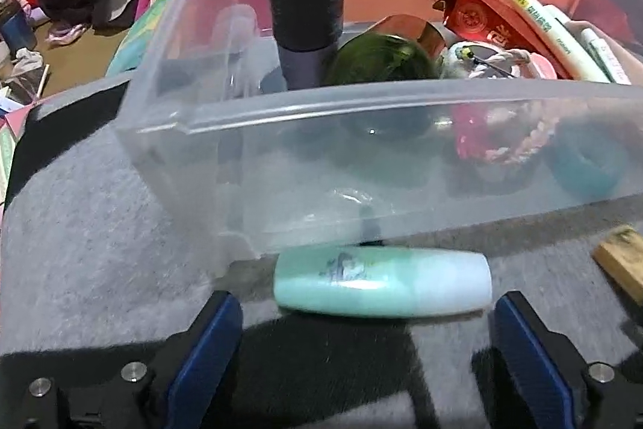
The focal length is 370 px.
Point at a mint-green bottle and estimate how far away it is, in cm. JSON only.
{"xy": [382, 282], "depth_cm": 11.1}
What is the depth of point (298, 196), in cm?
9.4
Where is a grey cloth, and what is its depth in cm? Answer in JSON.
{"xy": [85, 243], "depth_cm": 11.7}
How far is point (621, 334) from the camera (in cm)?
11.6
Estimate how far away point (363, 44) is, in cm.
11.6
